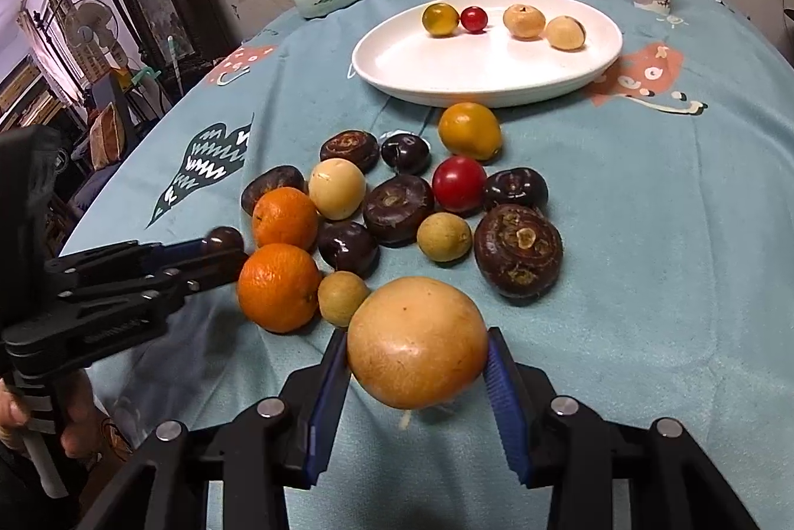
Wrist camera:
1. If the photo were flipped upside down, which of the tan round fruit at pixel x=417, y=342 or the red tomato at pixel x=458, y=182 would end up nearer the bottom edge?
the red tomato
2. If the picture were flipped upside down, would the red tomato at pixel x=458, y=182 be below the tan round fruit at pixel x=417, y=342?
yes
